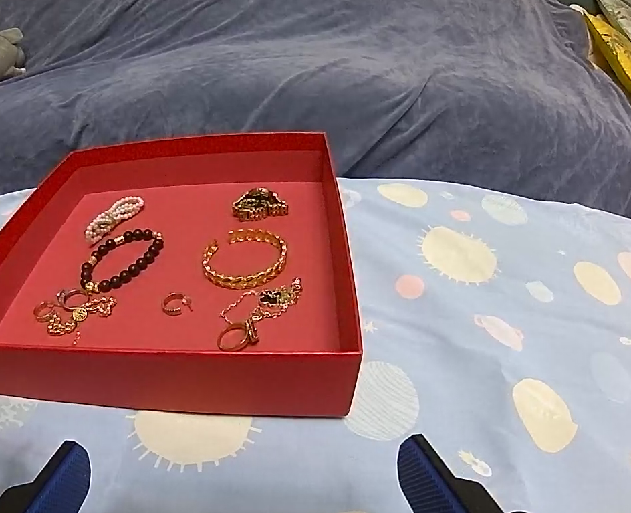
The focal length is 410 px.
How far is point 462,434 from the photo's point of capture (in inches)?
7.47

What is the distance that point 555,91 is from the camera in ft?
2.746

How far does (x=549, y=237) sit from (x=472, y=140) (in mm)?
496

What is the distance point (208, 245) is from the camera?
0.285m

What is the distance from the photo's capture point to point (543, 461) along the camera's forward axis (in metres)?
0.176

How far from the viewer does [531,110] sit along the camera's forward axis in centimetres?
77.4

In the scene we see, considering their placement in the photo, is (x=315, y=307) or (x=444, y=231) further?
(x=444, y=231)

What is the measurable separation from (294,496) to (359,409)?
57mm

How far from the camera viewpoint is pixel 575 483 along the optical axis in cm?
16.5

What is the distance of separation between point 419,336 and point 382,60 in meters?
0.779

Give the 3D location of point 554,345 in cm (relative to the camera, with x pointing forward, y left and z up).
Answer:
(24.0, -16.4, -5.1)

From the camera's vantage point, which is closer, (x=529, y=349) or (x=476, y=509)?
(x=476, y=509)

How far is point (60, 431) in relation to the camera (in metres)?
0.170

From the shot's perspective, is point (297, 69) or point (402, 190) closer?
point (402, 190)

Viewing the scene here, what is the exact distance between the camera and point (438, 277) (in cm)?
28.3

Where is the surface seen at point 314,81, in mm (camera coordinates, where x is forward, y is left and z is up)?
(745, -10, 338)

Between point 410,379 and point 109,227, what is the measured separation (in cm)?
25.5

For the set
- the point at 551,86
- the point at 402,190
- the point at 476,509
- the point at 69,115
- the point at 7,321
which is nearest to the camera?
the point at 476,509

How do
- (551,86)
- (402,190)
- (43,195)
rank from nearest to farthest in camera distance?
(43,195) → (402,190) → (551,86)

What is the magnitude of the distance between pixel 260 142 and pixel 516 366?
0.265 metres

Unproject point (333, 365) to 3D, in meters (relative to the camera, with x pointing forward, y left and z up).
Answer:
(0.164, -0.008, -0.044)

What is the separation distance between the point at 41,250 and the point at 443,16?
118.1 centimetres

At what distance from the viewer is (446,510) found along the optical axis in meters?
0.072
